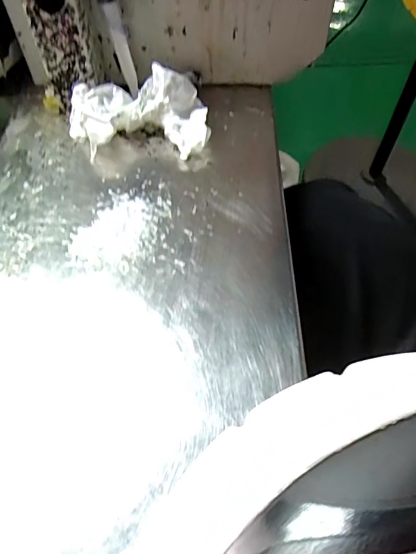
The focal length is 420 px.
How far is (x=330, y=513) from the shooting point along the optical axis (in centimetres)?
10.4

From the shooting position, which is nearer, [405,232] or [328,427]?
[328,427]

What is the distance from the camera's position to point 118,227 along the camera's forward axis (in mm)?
307

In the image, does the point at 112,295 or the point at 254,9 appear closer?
the point at 112,295

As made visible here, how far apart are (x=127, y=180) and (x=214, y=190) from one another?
7.1cm

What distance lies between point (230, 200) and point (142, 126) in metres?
0.110

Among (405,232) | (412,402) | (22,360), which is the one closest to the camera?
(412,402)

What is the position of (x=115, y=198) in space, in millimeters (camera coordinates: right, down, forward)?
(-71, -60, 322)

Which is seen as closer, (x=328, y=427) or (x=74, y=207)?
(x=328, y=427)

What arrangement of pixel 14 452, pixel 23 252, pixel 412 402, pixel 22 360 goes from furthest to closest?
pixel 23 252
pixel 22 360
pixel 14 452
pixel 412 402

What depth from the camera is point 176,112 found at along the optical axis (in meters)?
0.355

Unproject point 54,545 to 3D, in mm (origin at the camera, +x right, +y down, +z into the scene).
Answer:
(-74, 130, 202)

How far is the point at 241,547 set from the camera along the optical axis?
111mm

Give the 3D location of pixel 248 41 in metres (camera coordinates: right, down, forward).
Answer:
(0.036, -0.206, 0.367)

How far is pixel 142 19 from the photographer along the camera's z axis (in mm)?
350

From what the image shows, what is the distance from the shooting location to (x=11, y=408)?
0.797 ft

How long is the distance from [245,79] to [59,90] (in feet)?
0.556

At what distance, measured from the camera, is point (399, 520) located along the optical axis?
0.101 metres

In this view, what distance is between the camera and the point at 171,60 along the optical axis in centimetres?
38.1

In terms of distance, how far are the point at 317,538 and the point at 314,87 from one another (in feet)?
6.607

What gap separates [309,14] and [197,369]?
30.1 cm

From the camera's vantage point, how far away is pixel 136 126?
35.7 cm
